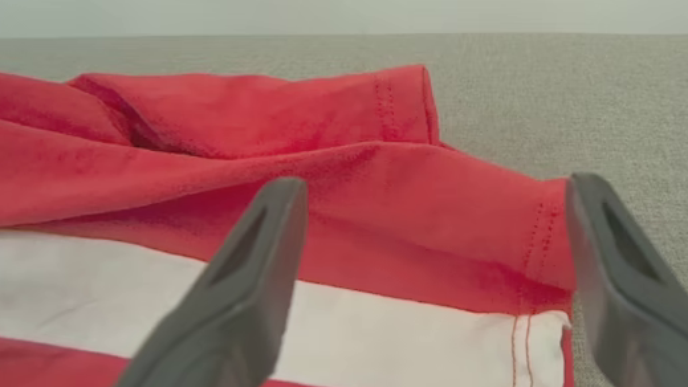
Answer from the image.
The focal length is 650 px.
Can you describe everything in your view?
A red piece of fabric with a broad white band lies loosely folded on a grey, finely textured surface. Two dark grey gripper fingers reach in from the bottom and right of the view, and a pale strip runs along the top.
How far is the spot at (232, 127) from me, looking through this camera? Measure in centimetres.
26.4
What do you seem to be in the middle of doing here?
I seem to be handling or folding a piece of clothing or fabric.
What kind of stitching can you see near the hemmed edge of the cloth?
Double rows of stitching
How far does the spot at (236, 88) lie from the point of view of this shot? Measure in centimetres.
27.9
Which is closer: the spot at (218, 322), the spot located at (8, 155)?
spot at (218, 322)
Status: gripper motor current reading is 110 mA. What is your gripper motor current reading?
My gripper motor current reading is 110 mA.
